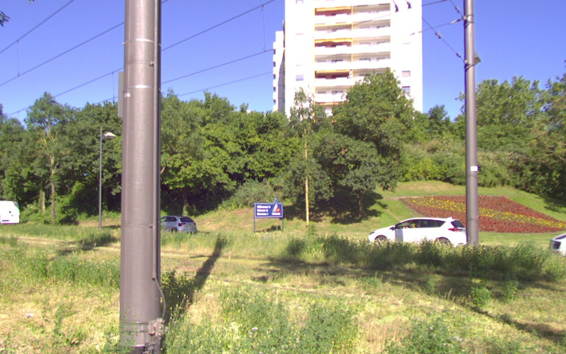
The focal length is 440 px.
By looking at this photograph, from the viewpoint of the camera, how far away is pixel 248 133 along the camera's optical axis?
133 feet

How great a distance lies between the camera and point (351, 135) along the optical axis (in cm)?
3054

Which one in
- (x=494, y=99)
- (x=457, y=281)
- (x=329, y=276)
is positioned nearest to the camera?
(x=457, y=281)

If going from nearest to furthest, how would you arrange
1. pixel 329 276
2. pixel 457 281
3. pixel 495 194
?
pixel 457 281, pixel 329 276, pixel 495 194

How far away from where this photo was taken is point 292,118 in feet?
53.7

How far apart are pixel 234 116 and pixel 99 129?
14.1m

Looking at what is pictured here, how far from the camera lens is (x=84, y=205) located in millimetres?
51693

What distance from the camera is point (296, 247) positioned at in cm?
1246

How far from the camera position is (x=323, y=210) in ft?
115

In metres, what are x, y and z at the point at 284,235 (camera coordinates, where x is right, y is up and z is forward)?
(0.05, -1.93, 15.01)

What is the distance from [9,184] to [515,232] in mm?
51359

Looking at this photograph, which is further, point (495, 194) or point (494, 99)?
point (494, 99)

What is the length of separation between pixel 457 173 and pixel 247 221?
61.1ft

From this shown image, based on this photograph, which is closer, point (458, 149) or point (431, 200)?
point (431, 200)

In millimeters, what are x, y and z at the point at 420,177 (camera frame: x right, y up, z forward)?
(11975, -64, 40608)

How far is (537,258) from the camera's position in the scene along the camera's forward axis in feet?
31.1

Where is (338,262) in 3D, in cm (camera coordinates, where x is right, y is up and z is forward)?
(138, -209, 1125)

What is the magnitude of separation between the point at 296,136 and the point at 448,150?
30026 millimetres

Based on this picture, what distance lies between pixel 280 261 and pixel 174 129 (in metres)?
12.0

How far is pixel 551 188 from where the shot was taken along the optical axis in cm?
3979

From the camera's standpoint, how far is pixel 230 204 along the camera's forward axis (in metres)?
39.2

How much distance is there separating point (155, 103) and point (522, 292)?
6.72 m

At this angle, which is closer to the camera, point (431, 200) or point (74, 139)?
point (74, 139)
